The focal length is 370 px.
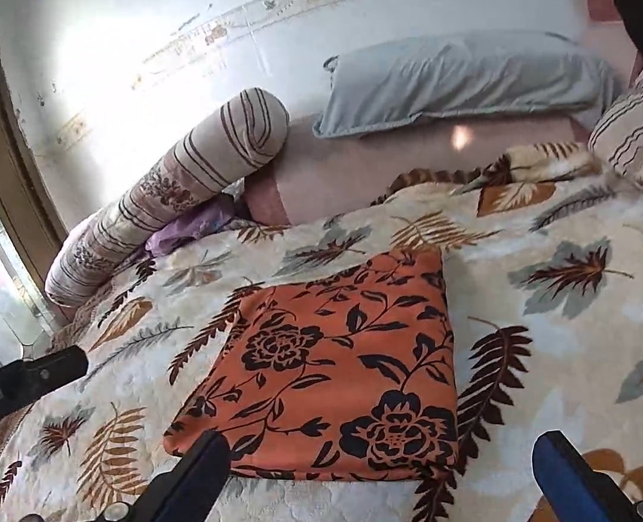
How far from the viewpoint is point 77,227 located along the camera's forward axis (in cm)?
92.1

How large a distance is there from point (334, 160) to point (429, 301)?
464 millimetres

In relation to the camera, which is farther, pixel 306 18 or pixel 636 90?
pixel 306 18

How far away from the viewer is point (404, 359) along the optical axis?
0.274 metres

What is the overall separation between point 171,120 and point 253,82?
0.287 m

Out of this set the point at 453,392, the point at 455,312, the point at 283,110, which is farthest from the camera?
the point at 283,110

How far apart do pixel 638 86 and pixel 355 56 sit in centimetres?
60.3

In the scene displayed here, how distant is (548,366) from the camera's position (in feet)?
0.861

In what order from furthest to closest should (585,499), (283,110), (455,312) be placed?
(283,110), (455,312), (585,499)

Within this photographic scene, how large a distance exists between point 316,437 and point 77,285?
859mm

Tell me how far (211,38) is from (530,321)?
41.57 inches

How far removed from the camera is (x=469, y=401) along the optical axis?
0.875 ft

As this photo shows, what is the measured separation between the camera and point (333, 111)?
631 millimetres

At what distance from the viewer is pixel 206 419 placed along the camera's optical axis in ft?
0.950

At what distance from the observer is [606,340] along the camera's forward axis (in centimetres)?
25.4

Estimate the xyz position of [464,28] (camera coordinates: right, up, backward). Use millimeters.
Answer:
(336, 636, -778)

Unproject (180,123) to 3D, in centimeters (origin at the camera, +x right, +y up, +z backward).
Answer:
(-44.3, 43.3, -102.5)

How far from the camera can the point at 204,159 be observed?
25.28 inches

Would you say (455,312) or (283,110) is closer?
(455,312)

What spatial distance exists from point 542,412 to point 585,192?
0.455 metres

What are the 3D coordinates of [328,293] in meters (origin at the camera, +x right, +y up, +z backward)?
(0.008, -0.036, -0.405)

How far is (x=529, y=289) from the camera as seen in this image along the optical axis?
1.174ft

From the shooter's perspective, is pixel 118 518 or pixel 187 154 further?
pixel 187 154
